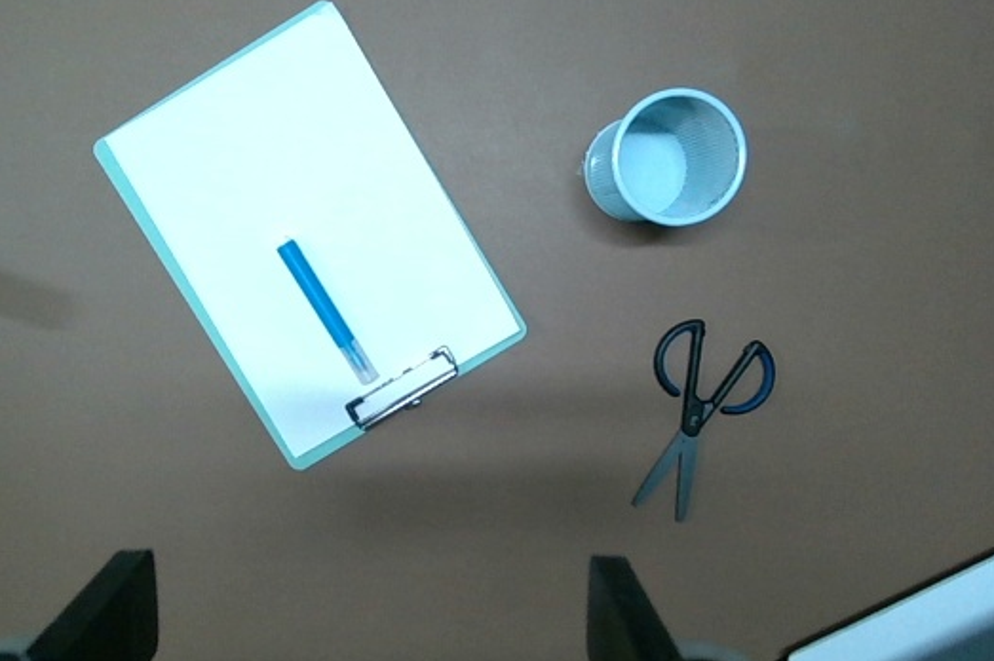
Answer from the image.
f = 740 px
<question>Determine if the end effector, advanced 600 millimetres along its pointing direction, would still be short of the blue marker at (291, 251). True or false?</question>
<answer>False.</answer>
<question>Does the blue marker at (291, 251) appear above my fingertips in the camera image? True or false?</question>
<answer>True.</answer>
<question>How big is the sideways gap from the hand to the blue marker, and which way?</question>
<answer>92 millimetres left.</answer>
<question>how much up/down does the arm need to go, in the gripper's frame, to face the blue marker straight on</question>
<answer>55 millimetres up.</answer>
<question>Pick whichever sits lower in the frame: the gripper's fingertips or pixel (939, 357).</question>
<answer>The gripper's fingertips.</answer>
